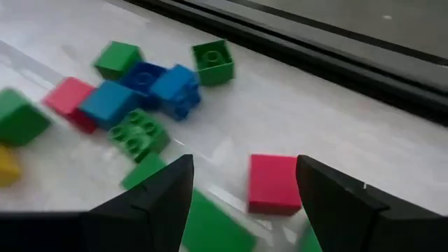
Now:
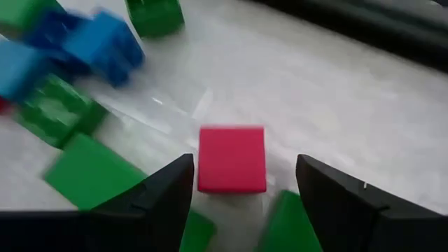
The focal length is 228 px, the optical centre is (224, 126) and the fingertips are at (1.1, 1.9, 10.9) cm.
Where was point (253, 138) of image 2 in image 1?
[289, 164]
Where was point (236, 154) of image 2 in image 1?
[277, 176]
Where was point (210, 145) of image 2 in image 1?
[257, 168]
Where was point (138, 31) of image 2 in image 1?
[201, 80]
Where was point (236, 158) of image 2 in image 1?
[277, 179]
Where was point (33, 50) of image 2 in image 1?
[129, 89]
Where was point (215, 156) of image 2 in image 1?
[261, 177]
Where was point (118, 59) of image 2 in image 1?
[185, 99]
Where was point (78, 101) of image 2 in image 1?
[154, 128]
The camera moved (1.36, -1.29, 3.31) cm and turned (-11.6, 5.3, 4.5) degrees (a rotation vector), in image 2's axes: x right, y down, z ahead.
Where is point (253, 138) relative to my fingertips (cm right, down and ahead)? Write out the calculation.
Same point in image 1: (289, 164)
Lens distortion: small
Corrected for the turn = (289, 164) rotated by (11.6, -5.3, -4.5) degrees = (267, 113)
Parallax in y = 113 - 138 = -25 px
Pixels from centre = 113 - 126 = -13 px
Depth = (focal length * move down - pixels from centre * move ahead) / parallax = (228 * (-1.29) - (-13) * 3.31) / (-25) = (-294.12 - (-43.03)) / (-25) = -251.09 / (-25) = 10.0 cm
Right of the camera = (x - centre x) * depth / focal length = (253 - 224) * 10.0 / 228 = 1.3 cm
Down from the camera = (y - centre y) * depth / focal length = (138 - 126) * 10.0 / 228 = 0.5 cm
From the fingertips = (right, down, depth) - fingertips = (1.3, 0.5, 10.0) - (1.1, 1.9, 10.9) = (0.2, -1.4, -0.9) cm
Between the fingers? maybe
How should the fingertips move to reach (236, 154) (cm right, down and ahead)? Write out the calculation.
Same point in image 1: (277, 176)
Lens distortion: small
Corrected for the turn = (277, 176) rotated by (11.6, -5.3, -4.5) degrees = (256, 125)
Parallax in y = 125 - 154 = -29 px
Pixels from centre = 125 - 126 = -1 px
Depth = (focal length * move down - pixels from centre * move ahead) / parallax = (228 * (-1.29) - (-1) * 3.31) / (-29) = (-294.12 - (-3.31)) / (-29) = -290.81 / (-29) = 10.0 cm
Right of the camera = (x - centre x) * depth / focal length = (236 - 224) * 10.0 / 228 = 0.5 cm
Down from the camera = (y - centre y) * depth / focal length = (154 - 126) * 10.0 / 228 = 1.2 cm
From the fingertips = (right, down, depth) - fingertips = (0.5, 1.2, 10.0) - (1.1, 1.9, 10.9) = (-0.6, -0.7, -0.9) cm
Between the fingers? yes
